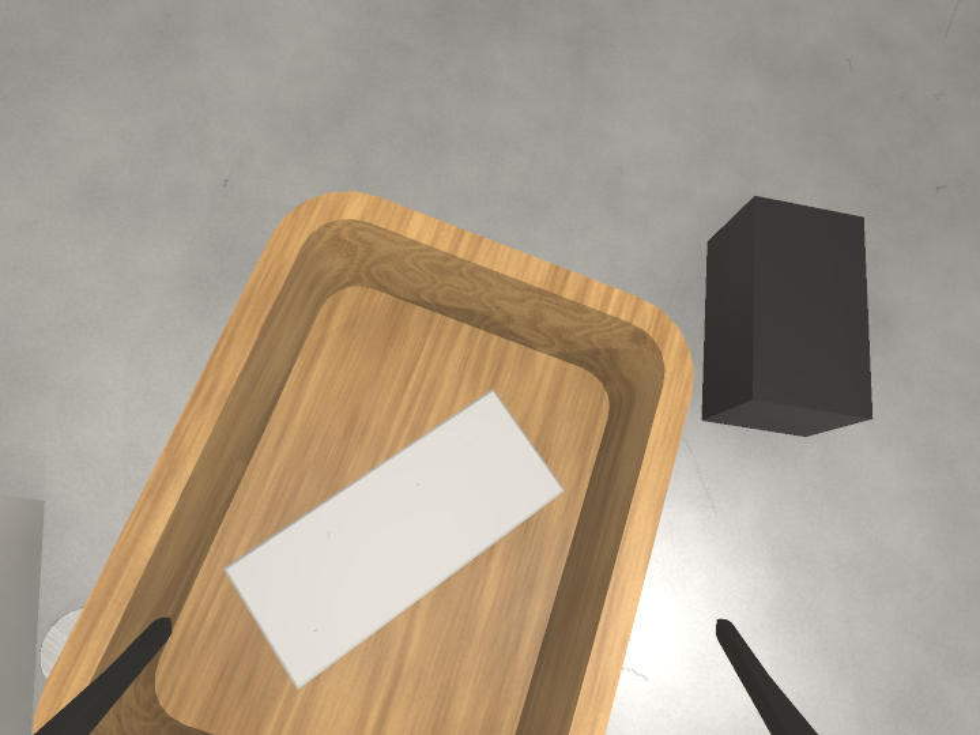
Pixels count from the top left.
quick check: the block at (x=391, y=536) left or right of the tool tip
left
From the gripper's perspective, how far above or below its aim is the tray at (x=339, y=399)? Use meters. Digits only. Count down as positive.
-0.025
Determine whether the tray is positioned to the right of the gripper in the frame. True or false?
false
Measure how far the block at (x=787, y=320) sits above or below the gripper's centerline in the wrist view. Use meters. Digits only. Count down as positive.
-0.049
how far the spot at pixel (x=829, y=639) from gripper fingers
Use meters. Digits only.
0.144
